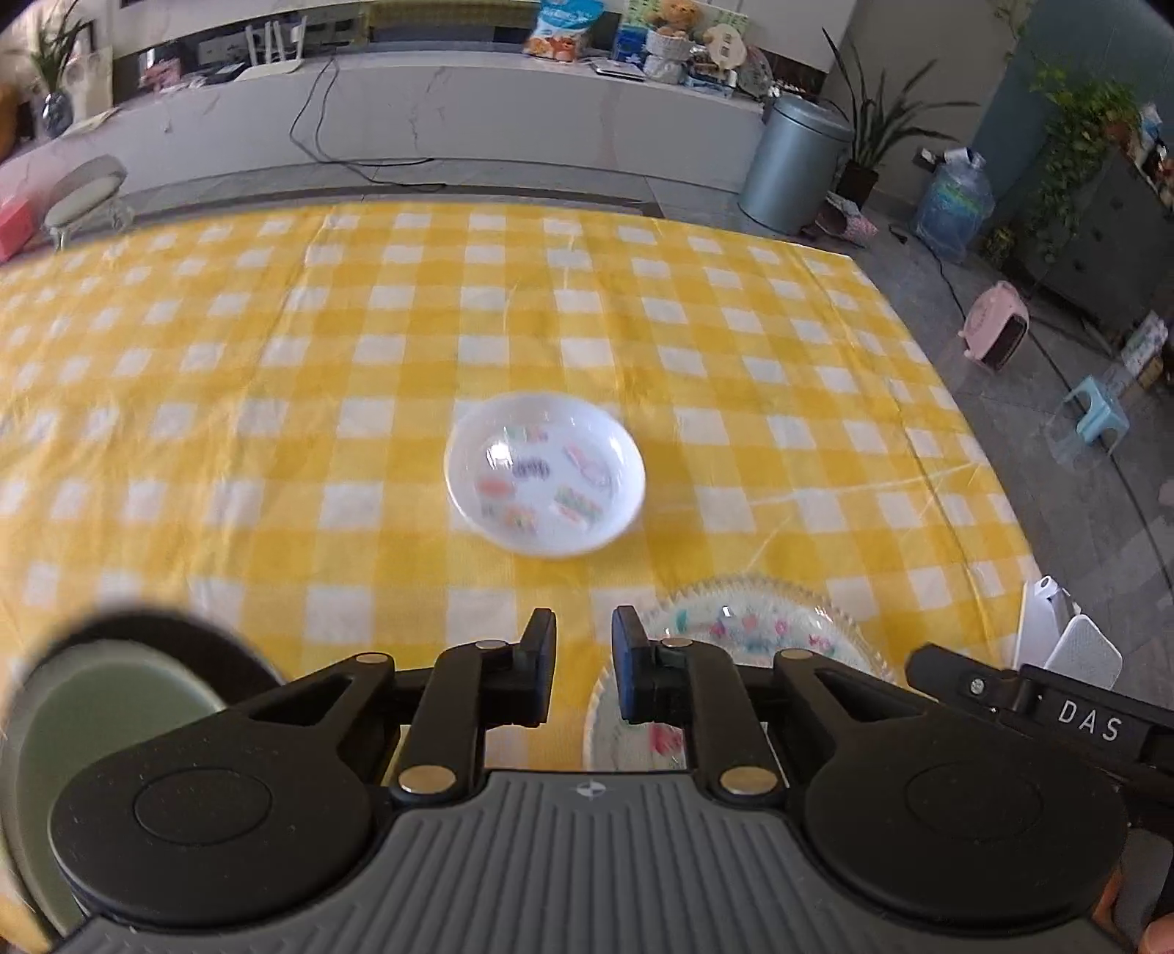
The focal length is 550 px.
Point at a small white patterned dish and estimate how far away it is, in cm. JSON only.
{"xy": [545, 473], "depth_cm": 27.2}
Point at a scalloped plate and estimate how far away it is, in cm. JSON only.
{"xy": [763, 624], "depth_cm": 23.4}
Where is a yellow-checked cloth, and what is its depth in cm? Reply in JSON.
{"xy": [293, 352], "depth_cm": 29.4}
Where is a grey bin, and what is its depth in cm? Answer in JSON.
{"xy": [789, 166], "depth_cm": 126.1}
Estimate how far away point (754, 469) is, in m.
0.306
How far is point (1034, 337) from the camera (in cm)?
158.3
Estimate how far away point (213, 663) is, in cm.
10.8
